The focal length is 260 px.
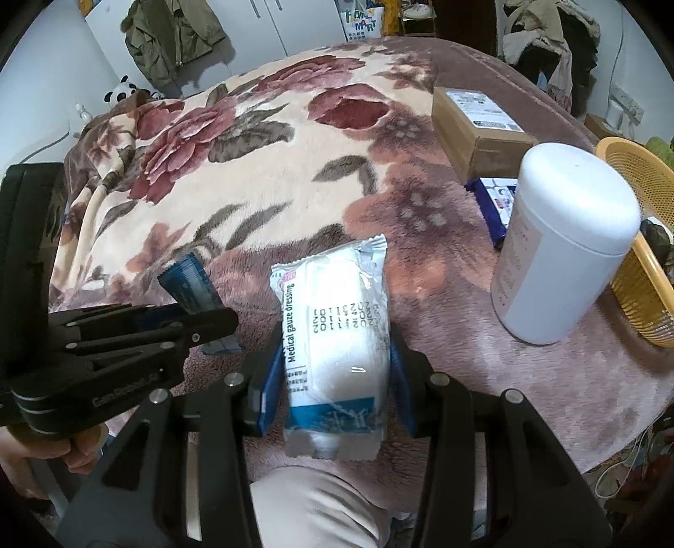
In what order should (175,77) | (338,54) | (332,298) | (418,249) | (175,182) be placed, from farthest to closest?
(175,77) → (338,54) → (175,182) → (418,249) → (332,298)

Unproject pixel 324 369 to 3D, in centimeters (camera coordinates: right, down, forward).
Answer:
(-0.3, 3.5, 8.5)

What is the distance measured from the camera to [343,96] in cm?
47.5

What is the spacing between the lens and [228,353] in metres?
0.164

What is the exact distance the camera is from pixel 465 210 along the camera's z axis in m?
0.263

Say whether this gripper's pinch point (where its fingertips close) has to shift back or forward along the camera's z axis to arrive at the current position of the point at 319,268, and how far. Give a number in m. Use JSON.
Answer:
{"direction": "back", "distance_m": 0.022}

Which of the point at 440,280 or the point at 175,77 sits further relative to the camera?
the point at 175,77

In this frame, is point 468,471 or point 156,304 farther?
point 156,304

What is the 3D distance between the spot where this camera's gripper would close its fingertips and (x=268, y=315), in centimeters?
16.3

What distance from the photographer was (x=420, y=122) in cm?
37.9

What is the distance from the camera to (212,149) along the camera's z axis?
560 millimetres

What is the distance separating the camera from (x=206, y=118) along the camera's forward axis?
0.694 m

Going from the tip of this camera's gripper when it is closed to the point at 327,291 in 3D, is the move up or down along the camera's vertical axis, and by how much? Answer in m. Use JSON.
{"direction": "up", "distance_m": 0.028}

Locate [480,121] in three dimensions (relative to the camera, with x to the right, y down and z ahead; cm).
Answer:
(18.0, -18.0, 24.2)

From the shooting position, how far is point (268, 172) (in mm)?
388

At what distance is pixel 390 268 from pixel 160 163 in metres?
0.823

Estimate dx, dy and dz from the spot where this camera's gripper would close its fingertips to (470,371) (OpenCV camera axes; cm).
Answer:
(11.1, 4.8, 5.0)

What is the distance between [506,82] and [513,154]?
1.314ft

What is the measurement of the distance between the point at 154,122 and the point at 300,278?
1.260m

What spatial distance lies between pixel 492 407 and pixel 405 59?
0.788 m

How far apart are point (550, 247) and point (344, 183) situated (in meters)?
0.270

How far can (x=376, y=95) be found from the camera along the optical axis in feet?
1.449

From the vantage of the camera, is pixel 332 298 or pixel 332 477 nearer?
pixel 332 298

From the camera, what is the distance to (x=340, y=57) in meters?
0.692

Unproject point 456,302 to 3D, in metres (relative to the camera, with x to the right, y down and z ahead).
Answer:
(0.112, 0.031, 0.215)

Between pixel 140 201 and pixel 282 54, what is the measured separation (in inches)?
52.74

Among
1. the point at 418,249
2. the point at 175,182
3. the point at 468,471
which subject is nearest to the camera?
the point at 468,471
